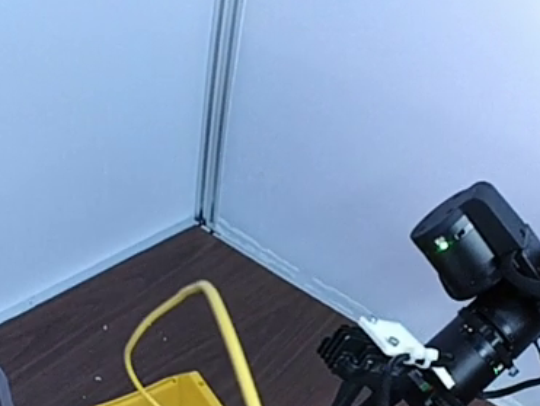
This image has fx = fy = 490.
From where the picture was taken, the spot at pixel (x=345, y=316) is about 69.8 cm away.
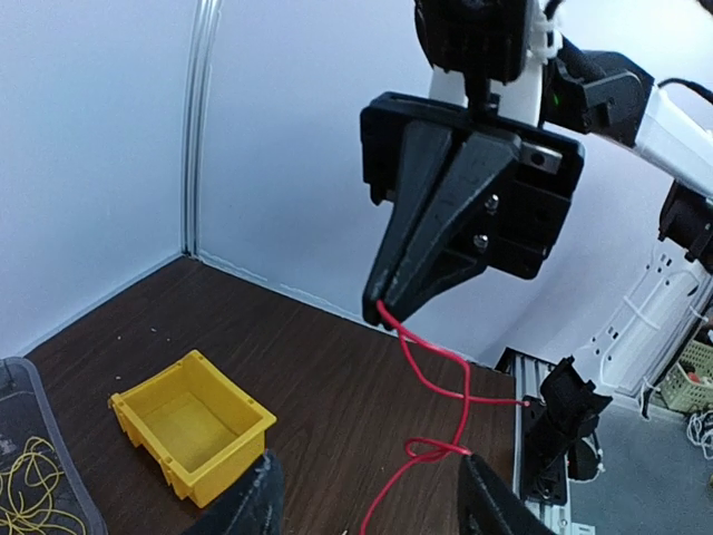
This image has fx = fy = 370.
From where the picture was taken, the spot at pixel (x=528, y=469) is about 42.6 cm away.
